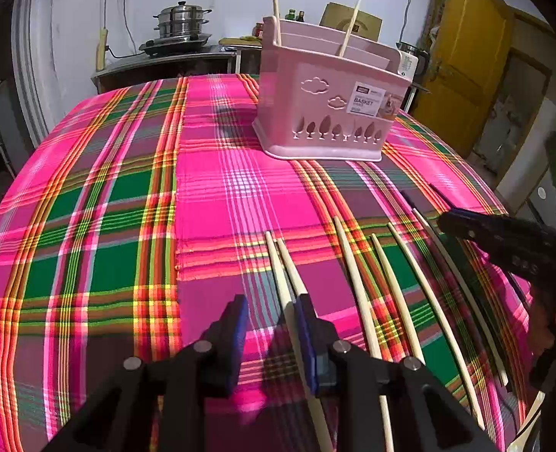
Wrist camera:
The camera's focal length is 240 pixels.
Looking at this photo, what's the depth of the spot at (237,151)?
I'd estimate 0.224m.
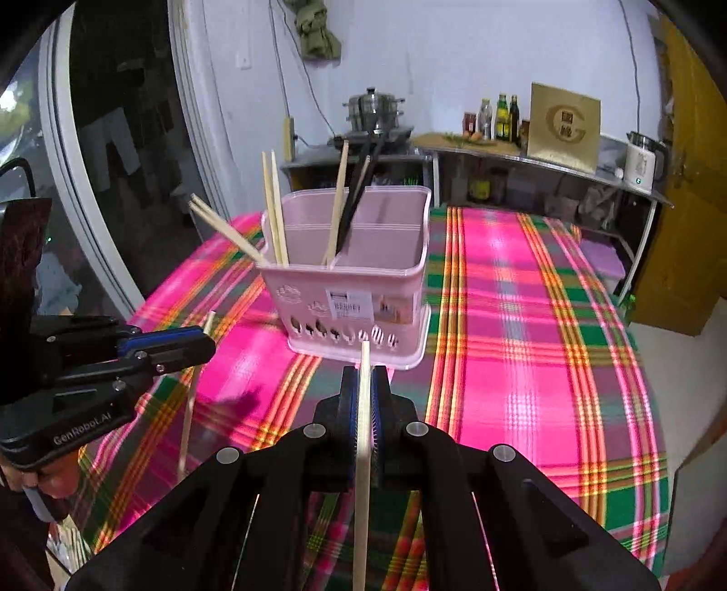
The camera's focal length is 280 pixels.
Looking at this photo, what's the depth of the spot at (168,179)?
I'd estimate 2.181m.
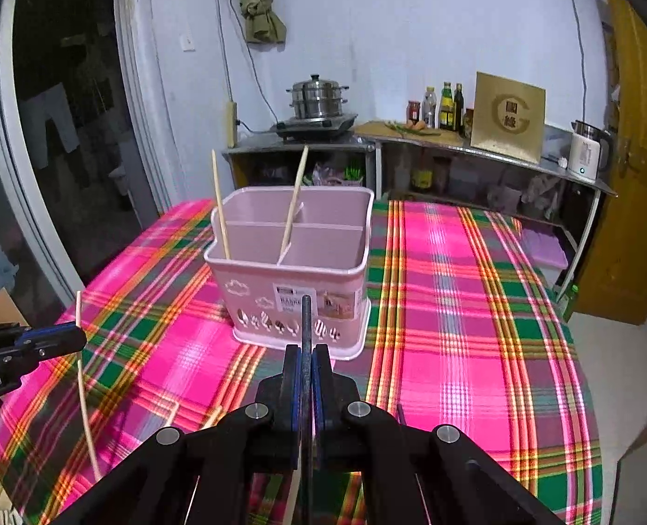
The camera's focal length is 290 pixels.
Looking at this photo, what's the depth of the spot at (376,46)?
I'd estimate 1.163m.
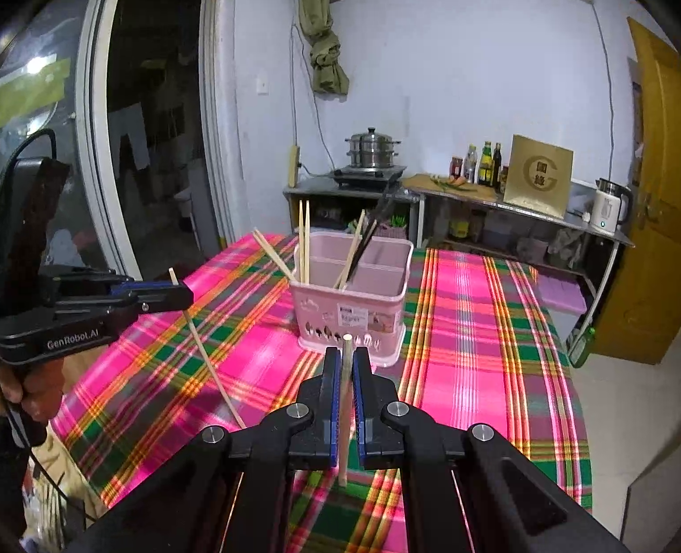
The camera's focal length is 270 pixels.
Looking at this photo, what's the depth of the spot at (175,185)?
I'd estimate 2.542m.
